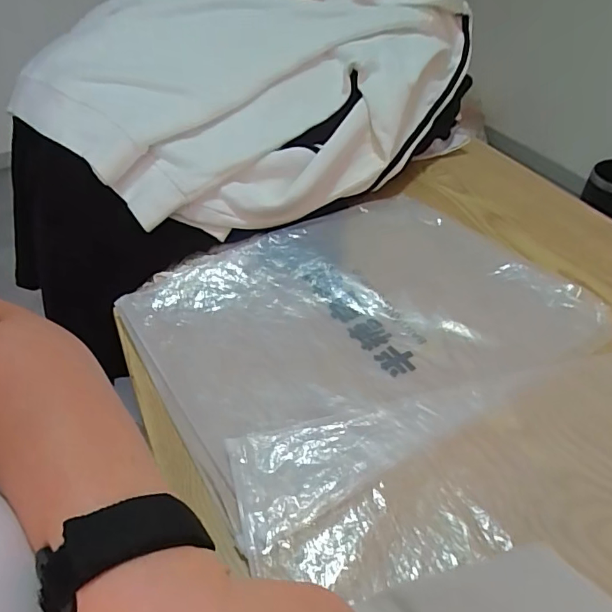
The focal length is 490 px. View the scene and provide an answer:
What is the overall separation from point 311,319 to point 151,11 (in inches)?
18.34

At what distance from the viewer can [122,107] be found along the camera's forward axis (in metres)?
0.61

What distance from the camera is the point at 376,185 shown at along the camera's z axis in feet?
2.11

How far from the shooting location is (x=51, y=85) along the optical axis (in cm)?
63.5

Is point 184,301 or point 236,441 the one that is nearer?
point 236,441

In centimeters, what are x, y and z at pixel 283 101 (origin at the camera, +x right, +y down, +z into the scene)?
(-2.9, -23.9, 60.0)

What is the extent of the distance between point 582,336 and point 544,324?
0.109 feet

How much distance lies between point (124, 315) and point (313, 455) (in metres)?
0.25

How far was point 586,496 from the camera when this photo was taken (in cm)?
35.5

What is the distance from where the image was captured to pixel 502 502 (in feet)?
1.15

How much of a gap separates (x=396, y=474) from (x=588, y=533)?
0.435ft

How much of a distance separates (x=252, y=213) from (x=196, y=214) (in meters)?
0.06

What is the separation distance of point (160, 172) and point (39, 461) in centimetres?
38.6

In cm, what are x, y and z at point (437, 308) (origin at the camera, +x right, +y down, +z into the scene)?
(13.2, 0.4, 50.6)

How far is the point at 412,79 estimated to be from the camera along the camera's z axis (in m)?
0.66

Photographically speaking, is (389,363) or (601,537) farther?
(389,363)

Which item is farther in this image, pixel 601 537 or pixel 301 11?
pixel 301 11

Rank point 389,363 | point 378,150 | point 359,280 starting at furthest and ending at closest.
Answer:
1. point 378,150
2. point 359,280
3. point 389,363

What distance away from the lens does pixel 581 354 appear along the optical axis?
44.9 centimetres

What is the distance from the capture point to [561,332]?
468 millimetres

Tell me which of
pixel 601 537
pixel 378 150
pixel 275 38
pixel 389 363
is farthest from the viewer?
pixel 275 38

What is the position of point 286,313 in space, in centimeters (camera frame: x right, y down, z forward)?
(-2.1, 1.0, 49.3)

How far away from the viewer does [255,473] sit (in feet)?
1.17
